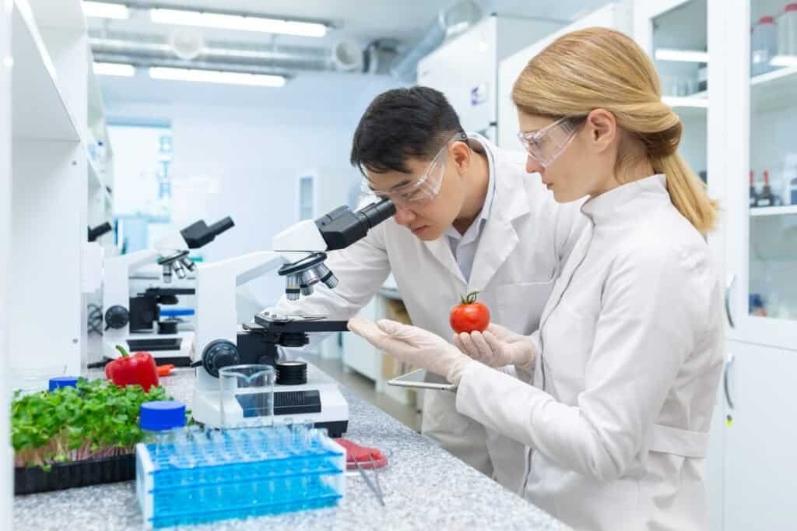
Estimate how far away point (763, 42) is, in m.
2.207
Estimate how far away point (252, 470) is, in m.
0.955
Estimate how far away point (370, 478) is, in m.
1.056
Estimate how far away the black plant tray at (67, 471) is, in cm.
106.0
